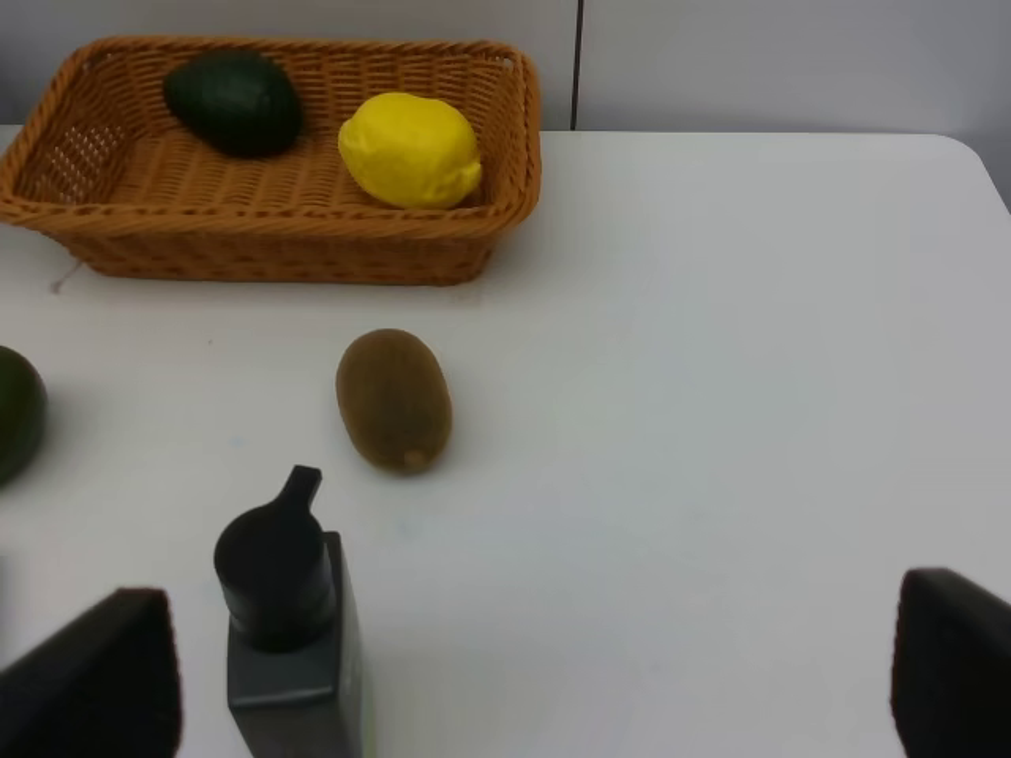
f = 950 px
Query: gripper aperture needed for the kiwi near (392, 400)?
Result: about 5.2 cm
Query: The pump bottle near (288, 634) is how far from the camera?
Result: about 27.5 cm
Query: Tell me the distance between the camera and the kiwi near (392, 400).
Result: about 44.5 cm
